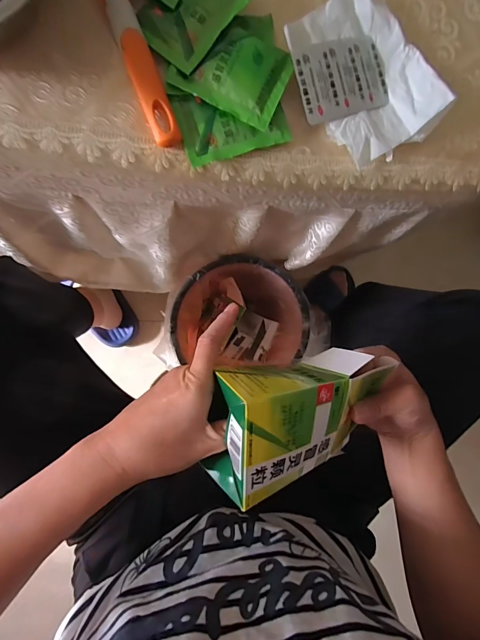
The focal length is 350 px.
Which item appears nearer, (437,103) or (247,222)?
(437,103)

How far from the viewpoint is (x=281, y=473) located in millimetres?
253

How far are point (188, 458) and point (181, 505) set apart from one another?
0.368ft

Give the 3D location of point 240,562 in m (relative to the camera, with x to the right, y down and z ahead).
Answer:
(0.001, 0.172, 0.245)

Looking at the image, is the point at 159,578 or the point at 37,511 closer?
the point at 37,511

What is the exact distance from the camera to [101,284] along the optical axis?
22.18 inches

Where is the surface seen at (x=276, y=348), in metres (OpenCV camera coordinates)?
(0.065, 0.049, 0.610)

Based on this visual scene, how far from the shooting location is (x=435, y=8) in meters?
0.301

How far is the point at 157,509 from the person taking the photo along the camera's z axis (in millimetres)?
331

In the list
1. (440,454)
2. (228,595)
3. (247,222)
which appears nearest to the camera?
(228,595)

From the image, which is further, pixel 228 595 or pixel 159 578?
pixel 159 578

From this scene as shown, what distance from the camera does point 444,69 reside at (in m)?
0.308

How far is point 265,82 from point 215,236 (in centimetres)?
21.8

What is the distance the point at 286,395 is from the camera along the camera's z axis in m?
0.232

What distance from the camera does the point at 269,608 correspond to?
204 millimetres

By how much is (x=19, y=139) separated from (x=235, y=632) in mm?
353

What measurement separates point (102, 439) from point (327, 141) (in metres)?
0.296

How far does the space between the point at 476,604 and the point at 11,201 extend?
54.7cm

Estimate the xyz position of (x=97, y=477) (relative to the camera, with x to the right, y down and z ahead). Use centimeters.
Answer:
(-9.7, 10.8, 23.5)

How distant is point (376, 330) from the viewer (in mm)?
502

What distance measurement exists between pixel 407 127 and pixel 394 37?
7.2 centimetres

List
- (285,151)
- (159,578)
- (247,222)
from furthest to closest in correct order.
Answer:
(247,222), (285,151), (159,578)

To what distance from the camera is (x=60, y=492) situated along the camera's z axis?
0.233m
